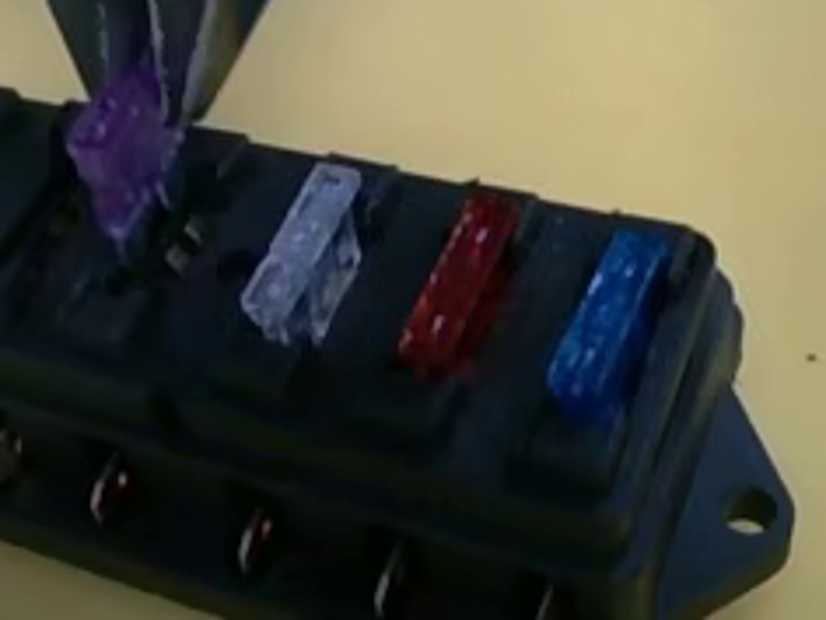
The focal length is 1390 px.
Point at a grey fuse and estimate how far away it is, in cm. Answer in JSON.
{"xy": [309, 271], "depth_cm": 13.8}
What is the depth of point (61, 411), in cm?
14.6
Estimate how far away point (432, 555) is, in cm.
13.9
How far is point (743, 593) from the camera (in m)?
0.14
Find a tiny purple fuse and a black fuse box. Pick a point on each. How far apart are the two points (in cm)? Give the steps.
Tiny purple fuse: at (120, 145), depth ≈ 13.3 cm
Black fuse box: at (502, 551), depth ≈ 12.9 cm
Offset in the image plane ≈ 5.2 cm
Depth offset = 13.3 - 12.9 = 0.4 cm
Straight-line distance = √(offset in the image plane² + depth offset²) = √(5.2² + 0.4²) = 5.2 cm
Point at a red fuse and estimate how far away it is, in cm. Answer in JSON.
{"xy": [449, 324], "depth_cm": 13.3}
